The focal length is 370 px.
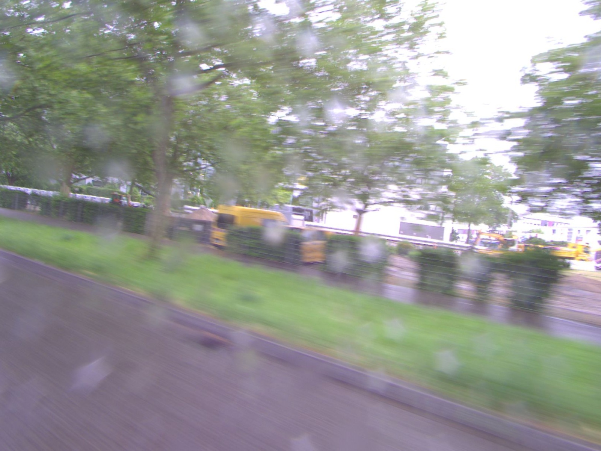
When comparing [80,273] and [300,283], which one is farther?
[300,283]

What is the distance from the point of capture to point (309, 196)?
21.5 m

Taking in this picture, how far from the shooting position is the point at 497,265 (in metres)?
11.4

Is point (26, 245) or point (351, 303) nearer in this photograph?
point (351, 303)

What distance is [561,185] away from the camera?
1344 cm

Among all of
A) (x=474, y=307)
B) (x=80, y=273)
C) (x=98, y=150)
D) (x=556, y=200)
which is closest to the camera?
(x=80, y=273)

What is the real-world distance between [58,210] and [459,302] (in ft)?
91.5

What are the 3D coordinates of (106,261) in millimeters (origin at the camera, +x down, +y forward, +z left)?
(751, 8117, 4127)

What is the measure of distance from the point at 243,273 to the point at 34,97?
15191 millimetres

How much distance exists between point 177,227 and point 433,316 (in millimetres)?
15640

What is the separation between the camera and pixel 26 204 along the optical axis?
3282cm

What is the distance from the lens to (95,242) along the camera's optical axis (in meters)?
13.5

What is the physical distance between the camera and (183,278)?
26.0 feet

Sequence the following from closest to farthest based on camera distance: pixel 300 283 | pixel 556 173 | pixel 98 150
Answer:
pixel 300 283 < pixel 556 173 < pixel 98 150

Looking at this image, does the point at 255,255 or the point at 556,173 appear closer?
the point at 556,173

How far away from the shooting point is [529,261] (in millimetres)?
10771

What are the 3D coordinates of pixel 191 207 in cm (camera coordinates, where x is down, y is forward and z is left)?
(-275, 5973, 1726)

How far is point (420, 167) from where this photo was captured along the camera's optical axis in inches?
568

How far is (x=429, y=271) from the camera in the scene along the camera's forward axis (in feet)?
41.2

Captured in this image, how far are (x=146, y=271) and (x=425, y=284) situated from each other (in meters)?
9.05

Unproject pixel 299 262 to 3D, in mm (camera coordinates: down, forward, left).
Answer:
(1547, 16157, 49)

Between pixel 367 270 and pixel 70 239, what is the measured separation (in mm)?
10232

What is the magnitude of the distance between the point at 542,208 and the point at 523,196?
924 millimetres
